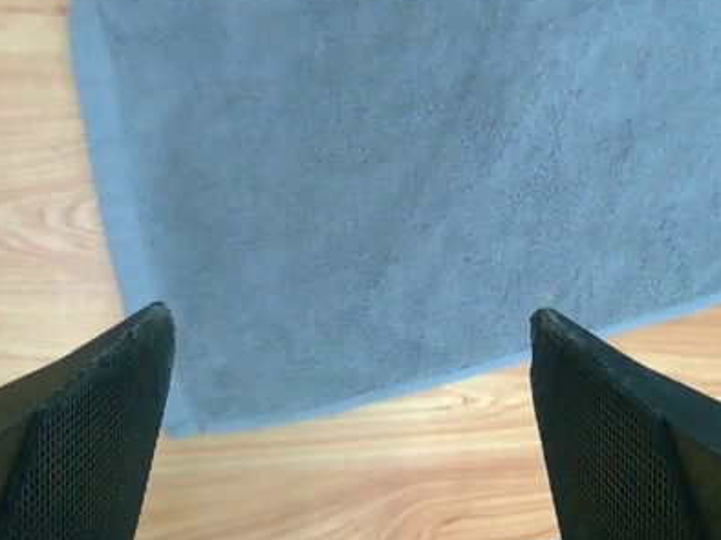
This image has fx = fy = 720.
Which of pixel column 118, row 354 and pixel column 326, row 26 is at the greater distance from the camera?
Looks like pixel column 326, row 26.
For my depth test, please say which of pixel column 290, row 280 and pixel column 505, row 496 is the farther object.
Pixel column 505, row 496 lies farther out.
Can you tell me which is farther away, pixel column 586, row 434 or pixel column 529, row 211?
I'd go with pixel column 529, row 211.
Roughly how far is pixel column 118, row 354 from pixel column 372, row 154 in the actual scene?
approx 21.1 cm
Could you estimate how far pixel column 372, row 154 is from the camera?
31.1 cm, roughly.
